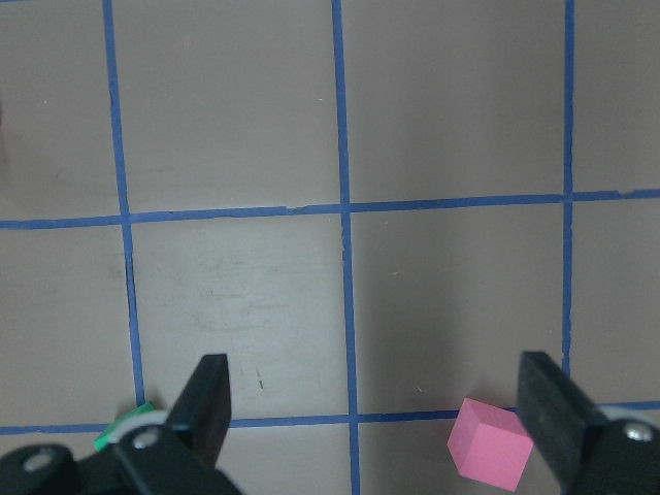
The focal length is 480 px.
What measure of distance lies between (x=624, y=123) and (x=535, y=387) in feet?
1.574

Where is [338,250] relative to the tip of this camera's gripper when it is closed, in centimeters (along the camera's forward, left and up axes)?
(36.2, 1.1, 3.4)

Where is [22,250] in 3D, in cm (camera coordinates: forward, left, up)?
(52.3, 34.4, -0.4)

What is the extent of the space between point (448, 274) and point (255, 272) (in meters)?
0.209

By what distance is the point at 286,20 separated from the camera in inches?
19.55

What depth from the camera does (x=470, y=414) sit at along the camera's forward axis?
1.658ft

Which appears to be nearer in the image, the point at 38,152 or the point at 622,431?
the point at 622,431

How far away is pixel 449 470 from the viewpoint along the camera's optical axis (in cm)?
54.6

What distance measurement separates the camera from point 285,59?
50.1 centimetres

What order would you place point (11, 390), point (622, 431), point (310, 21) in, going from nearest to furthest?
point (622, 431) < point (310, 21) < point (11, 390)

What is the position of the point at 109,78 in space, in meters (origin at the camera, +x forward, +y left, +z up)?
(0.503, 0.239, 0.175)

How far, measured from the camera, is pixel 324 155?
511mm

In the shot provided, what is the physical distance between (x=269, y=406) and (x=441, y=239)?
266mm

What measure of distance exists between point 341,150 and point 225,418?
40.3 cm

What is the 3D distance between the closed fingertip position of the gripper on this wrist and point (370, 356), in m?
0.384

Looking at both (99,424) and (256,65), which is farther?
(99,424)

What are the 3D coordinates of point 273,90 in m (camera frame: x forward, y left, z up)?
(0.504, 0.068, 0.163)

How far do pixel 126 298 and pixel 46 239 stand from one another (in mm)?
106

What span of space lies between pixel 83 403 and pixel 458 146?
0.503 m

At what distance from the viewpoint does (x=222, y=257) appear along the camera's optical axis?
0.523 m

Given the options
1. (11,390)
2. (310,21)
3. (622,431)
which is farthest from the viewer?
(11,390)

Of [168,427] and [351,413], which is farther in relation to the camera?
[351,413]

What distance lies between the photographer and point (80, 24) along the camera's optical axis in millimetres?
497

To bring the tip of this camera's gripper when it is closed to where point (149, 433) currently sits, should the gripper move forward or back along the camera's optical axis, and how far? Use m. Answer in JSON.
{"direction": "back", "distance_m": 0.059}

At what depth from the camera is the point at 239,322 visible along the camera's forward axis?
0.531 m

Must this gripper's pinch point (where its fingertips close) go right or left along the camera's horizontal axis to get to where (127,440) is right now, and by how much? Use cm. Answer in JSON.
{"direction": "left", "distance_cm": 5.4}

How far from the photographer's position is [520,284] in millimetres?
524
